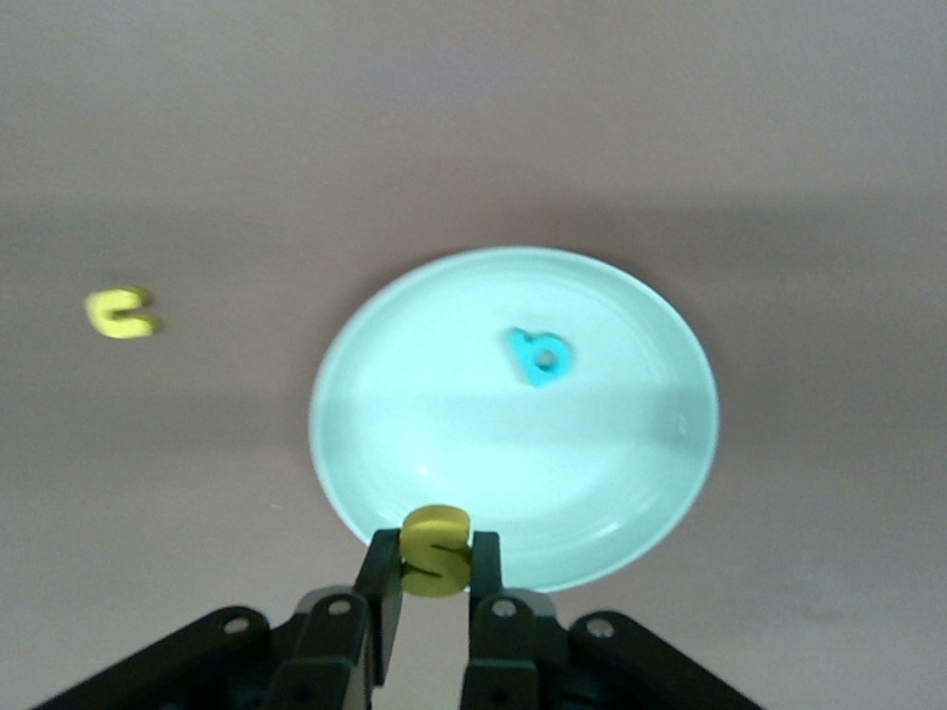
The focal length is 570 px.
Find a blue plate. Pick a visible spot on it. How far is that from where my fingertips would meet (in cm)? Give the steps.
Where the fingertips would meet: at (439, 565), depth ≈ 16.4 cm
Blue plate: at (518, 385), depth ≈ 29.3 cm
Forward = object depth − fingertip depth = 29.3 − 16.4 = 12.9 cm
Right of the fingertips ≈ 3.2 cm
Down from the fingertips ≈ -4.5 cm
Straight-line distance = √(forward² + right² + down²) = √(12.9² + 3.2² + (-4.5)²) = 14.0 cm
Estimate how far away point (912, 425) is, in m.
0.307
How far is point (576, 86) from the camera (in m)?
0.239
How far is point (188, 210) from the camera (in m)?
0.259
